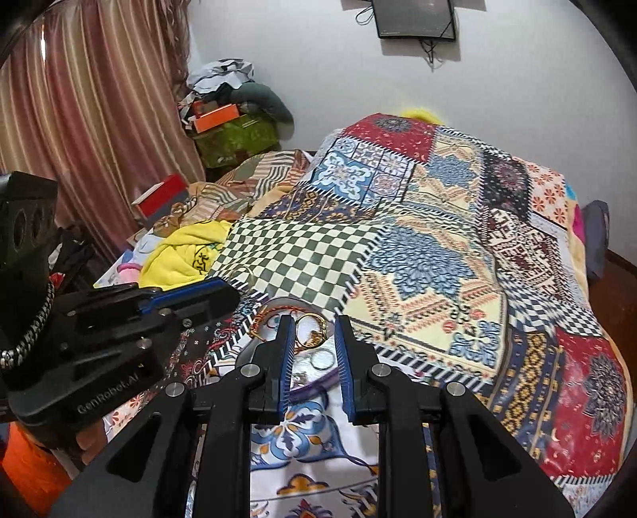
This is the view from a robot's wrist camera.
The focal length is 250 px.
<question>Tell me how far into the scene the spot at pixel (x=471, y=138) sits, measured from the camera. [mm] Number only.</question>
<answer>530</answer>
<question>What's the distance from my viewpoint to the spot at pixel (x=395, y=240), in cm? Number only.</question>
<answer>29.0</answer>
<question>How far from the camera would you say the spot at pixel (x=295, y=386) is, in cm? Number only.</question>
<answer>18.3</answer>
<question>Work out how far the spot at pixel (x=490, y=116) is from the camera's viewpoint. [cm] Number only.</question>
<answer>83.7</answer>
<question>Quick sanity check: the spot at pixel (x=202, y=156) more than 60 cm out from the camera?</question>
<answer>yep</answer>
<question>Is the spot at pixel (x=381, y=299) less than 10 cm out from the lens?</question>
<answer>nope</answer>
